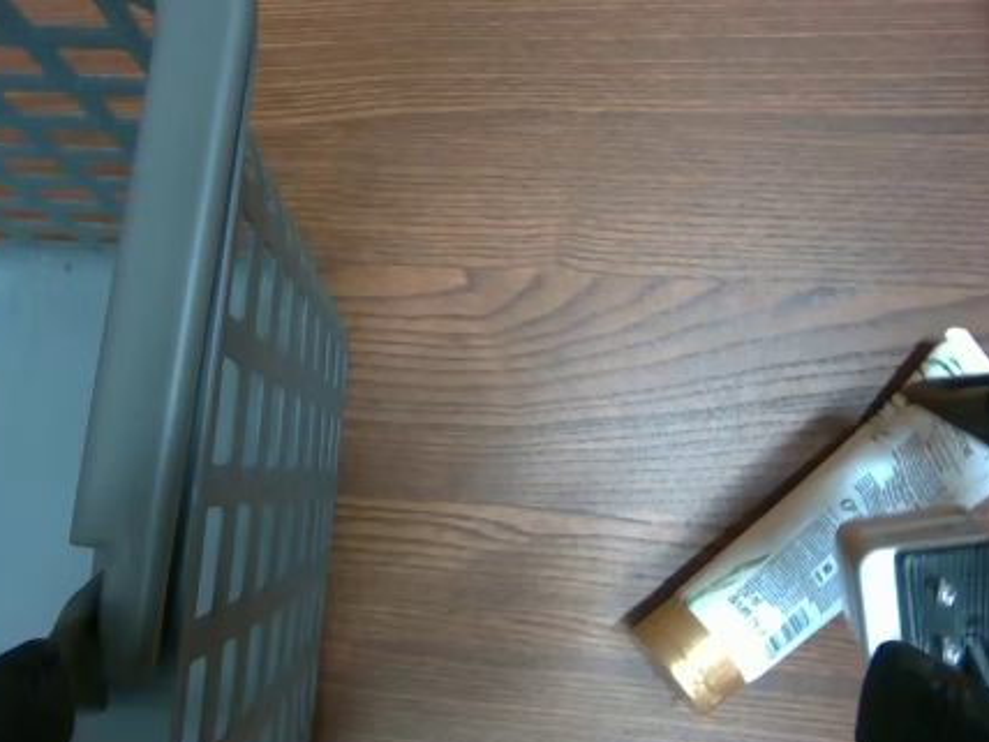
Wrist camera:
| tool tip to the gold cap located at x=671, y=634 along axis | 7in |
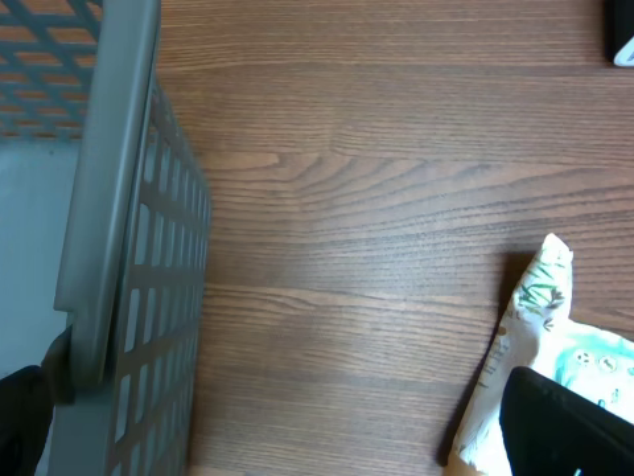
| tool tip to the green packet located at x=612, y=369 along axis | 7in |
